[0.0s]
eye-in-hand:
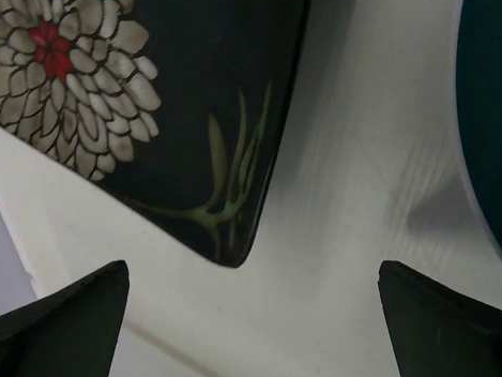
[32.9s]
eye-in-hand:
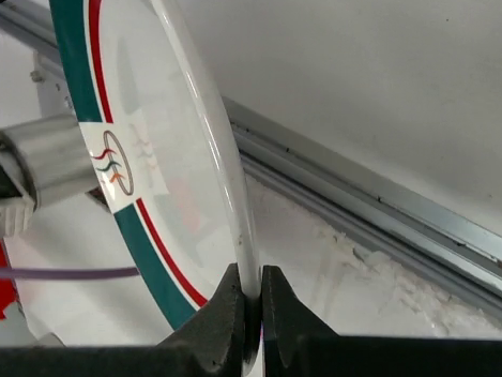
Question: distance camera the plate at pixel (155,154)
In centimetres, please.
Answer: approx. 20.8 centimetres

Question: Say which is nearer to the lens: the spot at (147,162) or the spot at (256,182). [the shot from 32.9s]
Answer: the spot at (147,162)

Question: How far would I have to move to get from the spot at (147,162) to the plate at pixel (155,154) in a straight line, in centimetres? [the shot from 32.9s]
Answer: approx. 1.1 centimetres

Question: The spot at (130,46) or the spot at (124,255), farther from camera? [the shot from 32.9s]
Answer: the spot at (124,255)

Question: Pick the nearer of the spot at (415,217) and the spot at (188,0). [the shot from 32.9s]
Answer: the spot at (415,217)

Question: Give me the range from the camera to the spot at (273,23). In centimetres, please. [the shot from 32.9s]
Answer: approx. 22.0 centimetres

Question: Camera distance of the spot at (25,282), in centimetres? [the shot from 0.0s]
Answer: approx. 41.5 centimetres

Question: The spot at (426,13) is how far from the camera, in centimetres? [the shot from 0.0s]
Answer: approx. 11.5 centimetres

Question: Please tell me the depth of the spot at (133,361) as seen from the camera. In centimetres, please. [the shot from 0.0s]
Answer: approx. 35.0 centimetres

